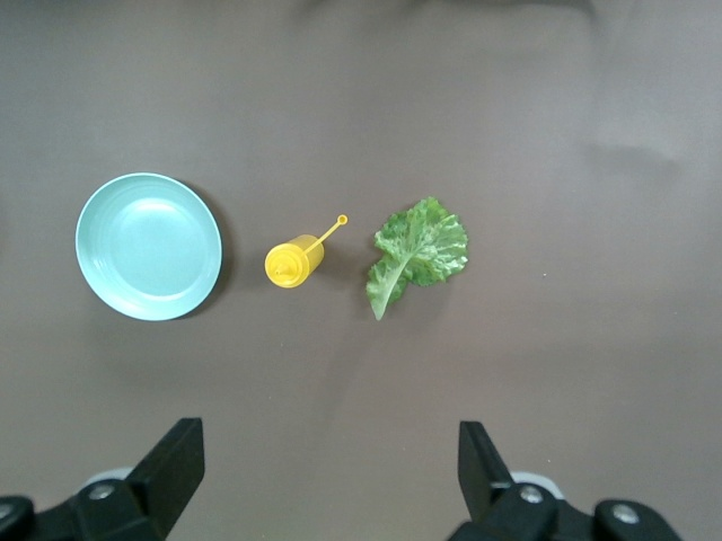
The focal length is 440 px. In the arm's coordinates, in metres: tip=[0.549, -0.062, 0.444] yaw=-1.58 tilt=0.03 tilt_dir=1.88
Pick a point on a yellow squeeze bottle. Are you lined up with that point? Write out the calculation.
Yellow squeeze bottle: pixel (291, 259)
Spot straight below the gripper: (363, 274)
Error right in the image ≈ -0.069 m
Error up in the image ≈ 0.037 m
Image right, in the arm's axes = (cos(yaw), sin(yaw)) = (cos(-1.58), sin(-1.58)) = (-0.009, -1.000)
Image up, in the arm's axes = (-sin(yaw), cos(yaw)) = (1.000, -0.009)
Move = error right × image right + error up × image up = -0.069 × (-0.009, -1.000) + 0.037 × (1.000, -0.009) = (0.038, 0.069) m
Target = tip + move = (0.549, -0.062) + (0.038, 0.069) = (0.587, 0.007) m
Distance to move = √(0.038² + 0.069²) = 0.079 m
Lined up (within 0.02 m)? 0.079 ≥ 0.02, so no
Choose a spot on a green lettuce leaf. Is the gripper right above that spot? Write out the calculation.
Green lettuce leaf: pixel (422, 239)
Spot straight below the gripper: (363, 274)
Error right in the image ≈ 0.081 m
Error up in the image ≈ 0.049 m
Image right, in the arm's axes = (cos(yaw), sin(yaw)) = (cos(-1.58), sin(-1.58)) = (-0.009, -1.000)
Image up, in the arm's axes = (-sin(yaw), cos(yaw)) = (1.000, -0.009)
Move = error right × image right + error up × image up = 0.081 × (-0.009, -1.000) + 0.049 × (1.000, -0.009) = (0.048, -0.081) m
Target = tip + move = (0.549, -0.062) + (0.048, -0.081) = (0.597, -0.143) m
Distance to move = √(0.048² + (-0.081)²) = 0.094 m
Lined up (within 0.02 m)? 0.094 ≥ 0.02, so no
